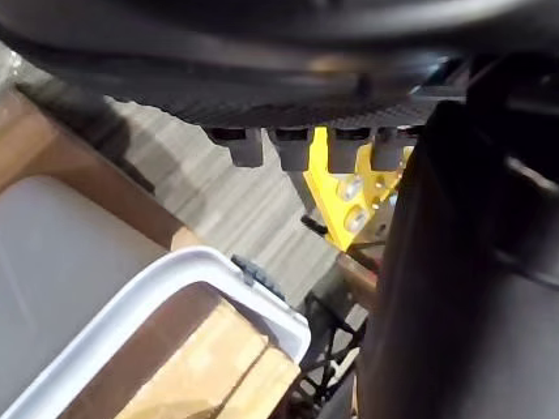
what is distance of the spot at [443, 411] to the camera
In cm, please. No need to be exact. 6 cm
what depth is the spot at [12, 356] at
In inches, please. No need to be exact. 14 in
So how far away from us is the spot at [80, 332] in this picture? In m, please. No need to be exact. 0.34 m
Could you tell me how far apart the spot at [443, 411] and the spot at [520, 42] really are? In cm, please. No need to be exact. 5 cm
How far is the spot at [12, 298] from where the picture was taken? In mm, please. 403 mm
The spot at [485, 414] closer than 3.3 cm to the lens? no
